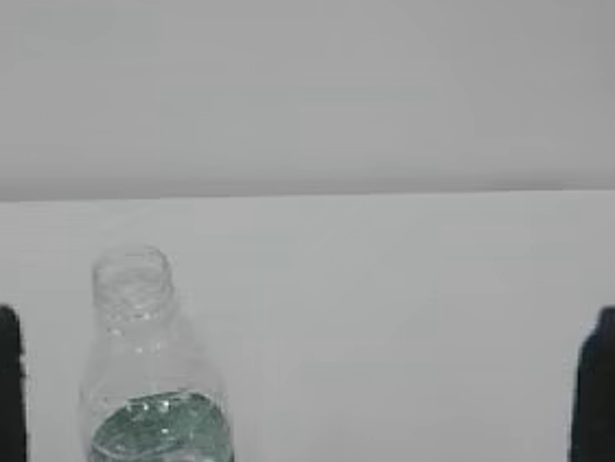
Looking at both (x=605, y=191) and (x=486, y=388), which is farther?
(x=605, y=191)

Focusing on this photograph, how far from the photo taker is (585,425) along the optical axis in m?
0.119

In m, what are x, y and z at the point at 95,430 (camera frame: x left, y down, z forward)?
(0.082, 0.076, 0.424)

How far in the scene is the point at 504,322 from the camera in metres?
0.625

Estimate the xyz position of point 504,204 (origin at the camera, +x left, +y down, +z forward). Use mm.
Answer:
(-131, -18, 717)

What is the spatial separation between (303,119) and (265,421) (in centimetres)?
22.1

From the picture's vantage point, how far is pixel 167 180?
2.443 feet

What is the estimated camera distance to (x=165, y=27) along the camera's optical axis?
0.666 metres

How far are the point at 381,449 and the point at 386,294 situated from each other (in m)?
0.119

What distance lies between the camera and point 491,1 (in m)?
0.642

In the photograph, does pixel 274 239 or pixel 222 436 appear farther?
pixel 274 239

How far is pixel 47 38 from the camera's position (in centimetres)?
67.3

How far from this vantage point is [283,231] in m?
0.704

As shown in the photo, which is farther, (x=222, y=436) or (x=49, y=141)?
(x=49, y=141)

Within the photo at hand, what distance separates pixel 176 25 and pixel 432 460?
0.305 metres

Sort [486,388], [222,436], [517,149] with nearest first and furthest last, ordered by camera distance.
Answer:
1. [222,436]
2. [486,388]
3. [517,149]

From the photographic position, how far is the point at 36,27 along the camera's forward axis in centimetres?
66.8

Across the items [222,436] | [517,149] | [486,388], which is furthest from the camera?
[517,149]

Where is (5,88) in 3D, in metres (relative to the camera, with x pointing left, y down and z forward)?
(0.198, -0.093, 0.699)

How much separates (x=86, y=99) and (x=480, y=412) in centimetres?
32.5

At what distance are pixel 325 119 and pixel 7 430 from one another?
60.3 centimetres

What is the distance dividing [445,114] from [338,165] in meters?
0.083

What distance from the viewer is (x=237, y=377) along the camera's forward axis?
59.9 centimetres
